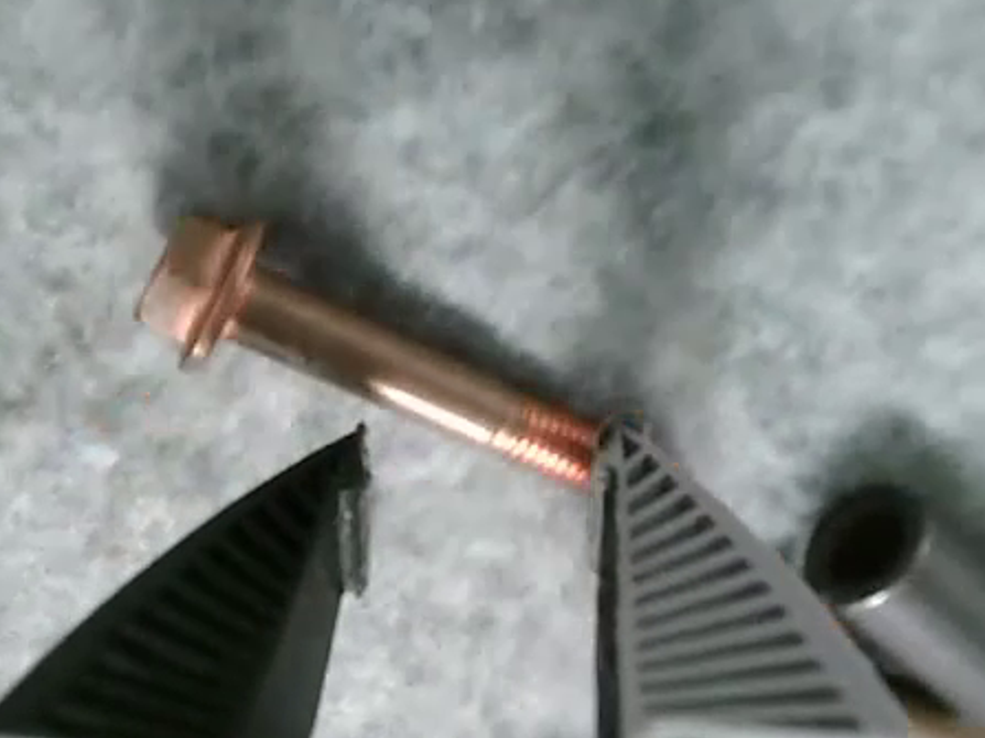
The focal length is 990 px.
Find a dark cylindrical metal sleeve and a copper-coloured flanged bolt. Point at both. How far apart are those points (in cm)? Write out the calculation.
Dark cylindrical metal sleeve: at (937, 611), depth ~ 11.5 cm
Copper-coloured flanged bolt: at (355, 355), depth ~ 11.7 cm
Difference in the image plane ~ 7.3 cm
Depth difference = 11.7 - 11.5 = 0.2 cm
Total distance = sqrt(difference in the image plane**2 + depth difference**2) = sqrt(7.3**2 + 0.2**2) = 7.3 cm
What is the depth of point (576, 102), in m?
0.105
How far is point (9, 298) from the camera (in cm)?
12.4
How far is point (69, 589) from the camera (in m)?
0.145
